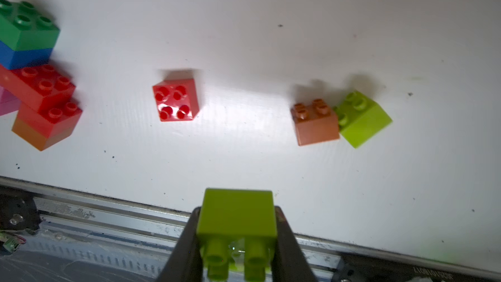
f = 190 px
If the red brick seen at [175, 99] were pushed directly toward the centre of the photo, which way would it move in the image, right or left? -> right
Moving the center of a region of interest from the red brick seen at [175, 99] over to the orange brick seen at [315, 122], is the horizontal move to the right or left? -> right
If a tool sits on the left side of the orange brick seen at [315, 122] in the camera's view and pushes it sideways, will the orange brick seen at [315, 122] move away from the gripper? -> yes
